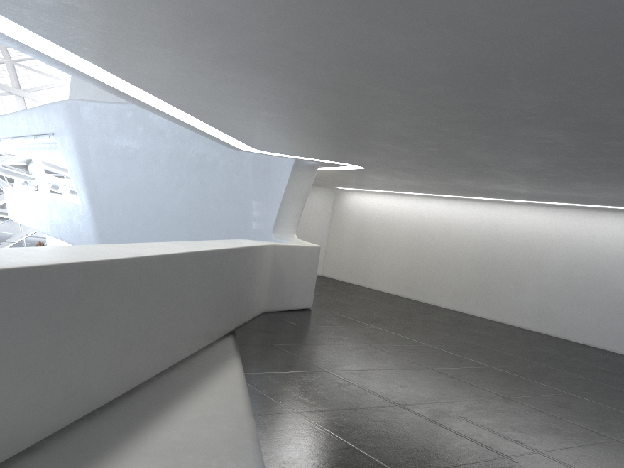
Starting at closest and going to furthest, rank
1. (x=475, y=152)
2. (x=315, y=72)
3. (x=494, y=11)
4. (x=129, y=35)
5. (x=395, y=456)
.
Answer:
(x=494, y=11) < (x=129, y=35) < (x=315, y=72) < (x=395, y=456) < (x=475, y=152)

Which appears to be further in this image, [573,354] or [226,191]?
[226,191]

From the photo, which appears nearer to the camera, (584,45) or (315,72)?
(584,45)

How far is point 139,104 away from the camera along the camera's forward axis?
9.53 meters

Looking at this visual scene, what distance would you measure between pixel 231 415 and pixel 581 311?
1340cm

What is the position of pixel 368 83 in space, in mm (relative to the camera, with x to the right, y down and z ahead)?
(577, -1546, 6444)

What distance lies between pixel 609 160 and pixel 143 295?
709 centimetres

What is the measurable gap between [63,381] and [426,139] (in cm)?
633

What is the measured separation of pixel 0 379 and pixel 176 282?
381 centimetres

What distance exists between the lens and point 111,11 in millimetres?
5023

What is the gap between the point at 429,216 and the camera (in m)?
22.9

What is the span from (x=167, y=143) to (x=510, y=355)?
46.6ft

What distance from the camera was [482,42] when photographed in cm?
473

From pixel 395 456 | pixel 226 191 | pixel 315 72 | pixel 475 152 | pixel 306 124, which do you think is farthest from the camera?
pixel 226 191

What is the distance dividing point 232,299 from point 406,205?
1310cm

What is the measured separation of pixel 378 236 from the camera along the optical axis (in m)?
25.1

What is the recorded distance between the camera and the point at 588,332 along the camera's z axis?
17.7 metres

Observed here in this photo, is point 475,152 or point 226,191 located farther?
point 226,191

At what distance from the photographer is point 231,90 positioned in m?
7.65

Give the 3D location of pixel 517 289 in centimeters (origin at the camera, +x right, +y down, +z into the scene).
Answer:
(642, 173, 1967)

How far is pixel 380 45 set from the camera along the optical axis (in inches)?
200

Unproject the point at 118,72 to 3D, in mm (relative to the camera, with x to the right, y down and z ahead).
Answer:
(-2265, -1893, 7347)

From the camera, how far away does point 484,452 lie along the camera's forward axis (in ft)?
24.1
